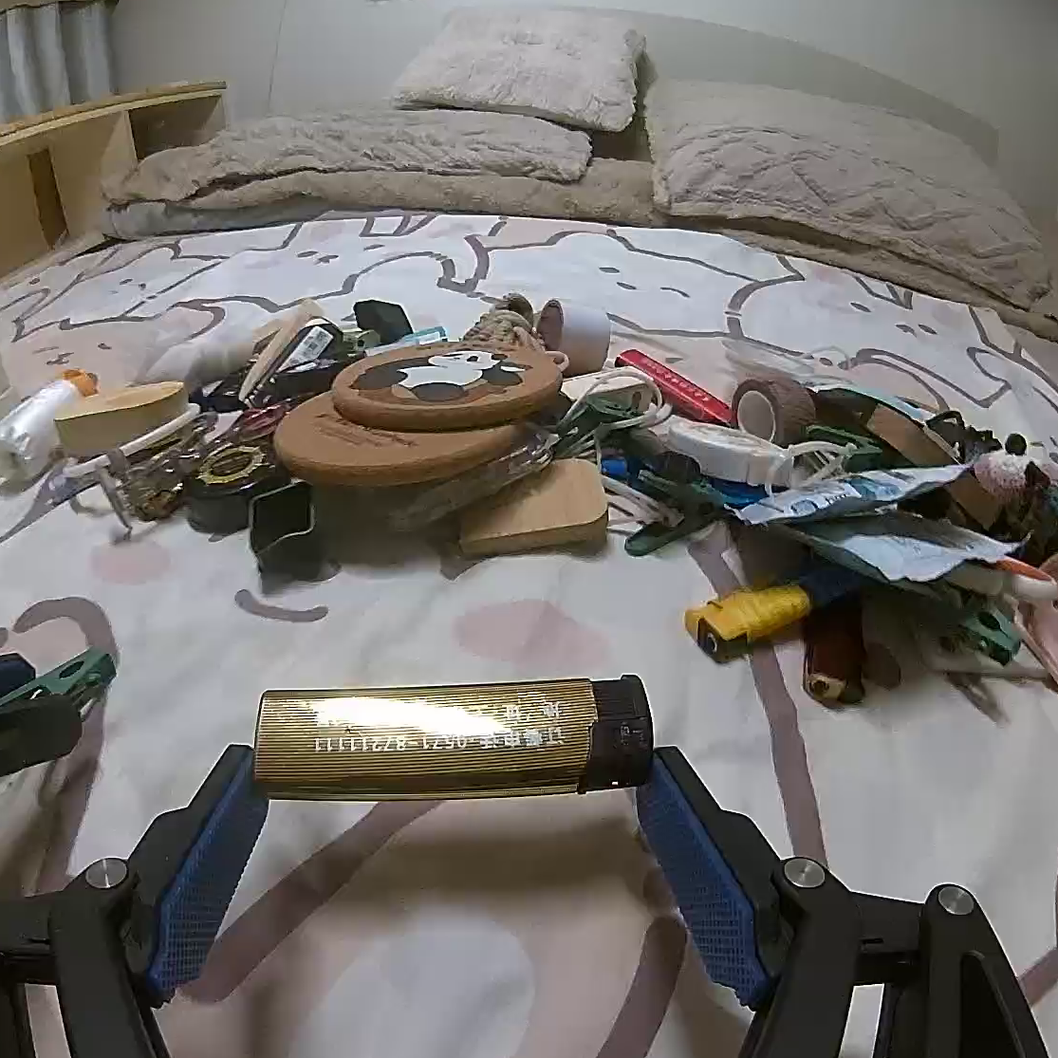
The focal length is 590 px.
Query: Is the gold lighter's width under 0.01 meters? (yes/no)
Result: No.
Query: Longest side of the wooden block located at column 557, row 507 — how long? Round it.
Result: Around 0.05 meters long.
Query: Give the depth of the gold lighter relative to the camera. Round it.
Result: About 0.11 meters.
